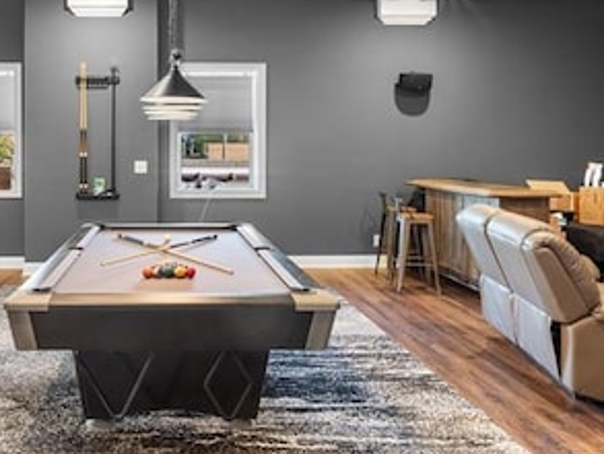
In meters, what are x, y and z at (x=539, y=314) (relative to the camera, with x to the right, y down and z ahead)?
(1.22, 0.45, 3.73)

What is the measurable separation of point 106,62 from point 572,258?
177 inches

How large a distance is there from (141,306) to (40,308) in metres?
0.36

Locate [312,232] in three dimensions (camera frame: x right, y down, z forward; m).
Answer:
(0.06, 0.04, 6.90)

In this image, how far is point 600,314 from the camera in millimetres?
3450

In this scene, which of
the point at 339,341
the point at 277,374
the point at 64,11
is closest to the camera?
the point at 277,374

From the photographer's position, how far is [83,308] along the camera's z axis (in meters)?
2.15

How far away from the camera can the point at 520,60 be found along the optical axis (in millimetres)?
7291

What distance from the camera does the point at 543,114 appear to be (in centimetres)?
741

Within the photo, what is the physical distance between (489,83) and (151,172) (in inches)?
152

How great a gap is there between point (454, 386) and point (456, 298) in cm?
219

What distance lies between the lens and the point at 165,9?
20.5ft

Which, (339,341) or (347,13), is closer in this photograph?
(339,341)

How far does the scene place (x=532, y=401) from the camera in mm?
3609

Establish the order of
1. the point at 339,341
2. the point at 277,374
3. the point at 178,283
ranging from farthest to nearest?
the point at 339,341 > the point at 277,374 > the point at 178,283

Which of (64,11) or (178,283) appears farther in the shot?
(64,11)

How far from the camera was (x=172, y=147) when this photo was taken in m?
6.45

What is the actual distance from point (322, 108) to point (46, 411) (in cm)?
469

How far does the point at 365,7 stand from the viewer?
22.3 feet

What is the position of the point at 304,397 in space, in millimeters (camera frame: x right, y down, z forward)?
(-21, 864, 3350)

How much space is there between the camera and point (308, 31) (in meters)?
6.67

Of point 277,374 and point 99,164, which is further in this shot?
point 99,164

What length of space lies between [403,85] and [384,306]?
106 inches
